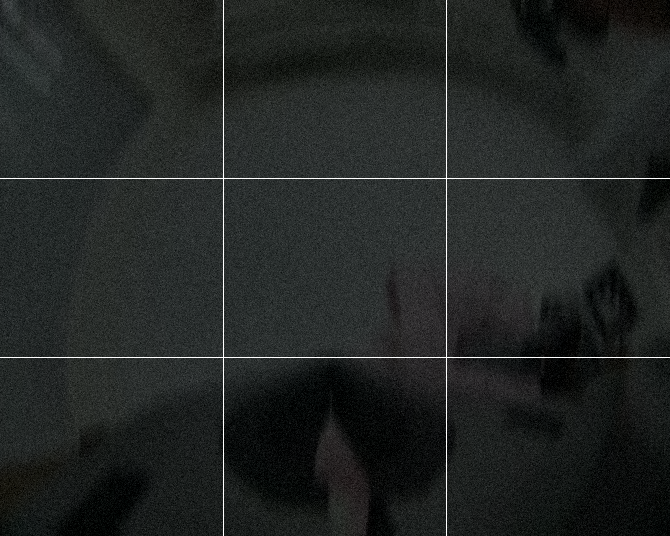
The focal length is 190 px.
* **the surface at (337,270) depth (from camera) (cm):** 68.7
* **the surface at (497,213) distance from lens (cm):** 66.6
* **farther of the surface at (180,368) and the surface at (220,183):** surface at (220,183)
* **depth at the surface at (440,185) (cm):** 71.8
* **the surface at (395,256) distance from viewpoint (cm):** 67.7
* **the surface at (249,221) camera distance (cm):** 77.8
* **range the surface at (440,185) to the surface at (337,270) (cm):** 55.8
